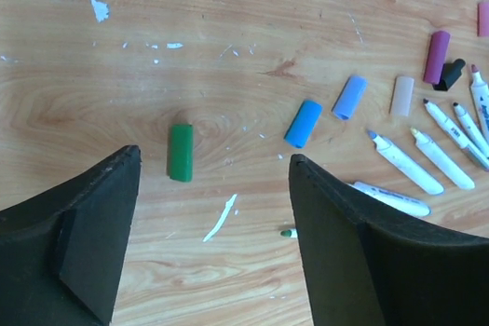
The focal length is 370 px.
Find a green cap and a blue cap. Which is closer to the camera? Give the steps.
Green cap: pixel (182, 132), depth: about 19.5 cm
Blue cap: pixel (305, 120), depth: about 23.4 cm
Comparison: 19.5 < 23.4
Closer: green cap
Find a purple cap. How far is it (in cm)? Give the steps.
Location: (440, 39)
Edges: (431, 84), (441, 31)
Apparent span = sqrt((441 - 431)^2 + (84 - 31)^2) = 54 px
Real span: about 4.3 cm
Distance from the camera = focal length * real span / apparent span = 370 * 4.3 / 54 = 29.5 cm
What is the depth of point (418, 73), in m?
0.295
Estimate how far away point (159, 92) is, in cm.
19.5
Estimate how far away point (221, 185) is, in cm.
22.0
